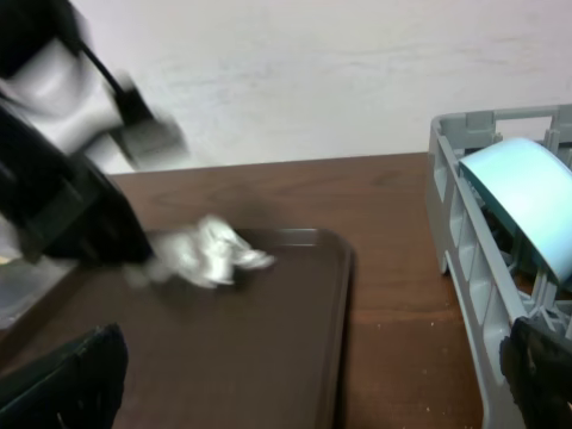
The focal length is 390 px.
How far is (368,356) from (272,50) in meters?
0.43

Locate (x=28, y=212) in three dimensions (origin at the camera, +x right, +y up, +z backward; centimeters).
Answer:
(-16.0, 0.1, -24.9)

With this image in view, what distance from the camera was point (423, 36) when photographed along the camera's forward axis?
500 mm

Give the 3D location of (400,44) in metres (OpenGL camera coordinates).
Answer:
(0.156, 0.229, -0.511)

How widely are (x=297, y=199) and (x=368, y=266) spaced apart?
17.0 centimetres

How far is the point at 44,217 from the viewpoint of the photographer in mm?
250

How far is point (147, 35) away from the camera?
565 mm

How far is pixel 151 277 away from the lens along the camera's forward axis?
0.41 meters

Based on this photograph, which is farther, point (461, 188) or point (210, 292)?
point (210, 292)

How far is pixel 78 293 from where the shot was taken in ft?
1.34

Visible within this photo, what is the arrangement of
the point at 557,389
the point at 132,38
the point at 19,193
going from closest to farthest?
the point at 557,389
the point at 19,193
the point at 132,38

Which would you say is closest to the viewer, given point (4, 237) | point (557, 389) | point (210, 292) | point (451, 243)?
point (557, 389)

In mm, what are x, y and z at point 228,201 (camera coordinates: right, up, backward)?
(-78, 17, -539)

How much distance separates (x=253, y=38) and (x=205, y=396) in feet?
1.50

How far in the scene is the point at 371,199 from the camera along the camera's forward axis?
48.4 centimetres

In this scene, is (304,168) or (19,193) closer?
(19,193)

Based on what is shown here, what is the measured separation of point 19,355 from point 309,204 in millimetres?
330

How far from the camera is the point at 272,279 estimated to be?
37.9cm

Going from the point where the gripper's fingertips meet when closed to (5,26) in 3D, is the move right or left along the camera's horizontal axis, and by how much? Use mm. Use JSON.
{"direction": "left", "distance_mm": 159}

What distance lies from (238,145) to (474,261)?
0.46 m

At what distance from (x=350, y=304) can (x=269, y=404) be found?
110 mm

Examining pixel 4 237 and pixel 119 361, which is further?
pixel 4 237

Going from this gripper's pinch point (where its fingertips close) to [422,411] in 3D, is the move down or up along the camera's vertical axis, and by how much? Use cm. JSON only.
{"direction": "down", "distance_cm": 9.3}

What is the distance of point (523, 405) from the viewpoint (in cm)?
8.5

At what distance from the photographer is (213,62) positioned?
0.57m

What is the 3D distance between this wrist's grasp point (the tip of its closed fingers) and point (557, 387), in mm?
53

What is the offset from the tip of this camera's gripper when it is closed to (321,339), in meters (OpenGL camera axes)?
(0.023, -0.065, -0.212)
